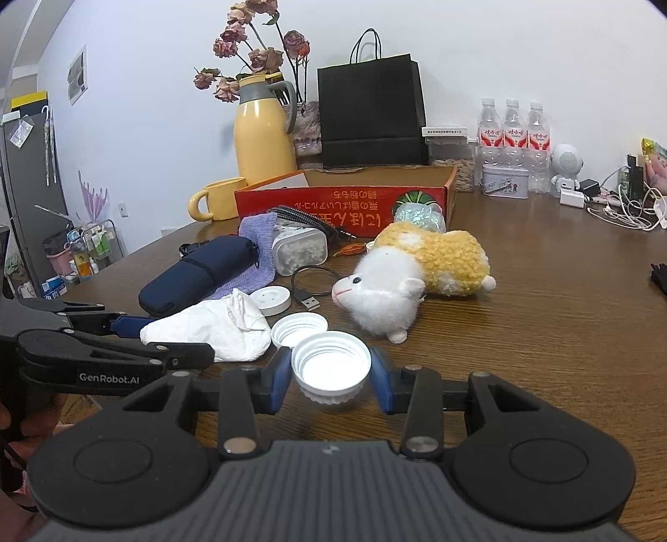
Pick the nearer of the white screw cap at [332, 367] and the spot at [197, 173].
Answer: The white screw cap at [332, 367] is the nearer one.
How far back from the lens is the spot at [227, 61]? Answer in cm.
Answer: It's about 84.1 centimeters away.
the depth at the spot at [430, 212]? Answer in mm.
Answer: 313 millimeters or so.
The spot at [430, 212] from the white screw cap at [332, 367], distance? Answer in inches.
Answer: Just about 9.1 inches.
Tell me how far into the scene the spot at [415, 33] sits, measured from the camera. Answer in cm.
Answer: Its depth is about 59.6 centimeters.
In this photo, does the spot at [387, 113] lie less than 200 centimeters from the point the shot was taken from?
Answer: yes
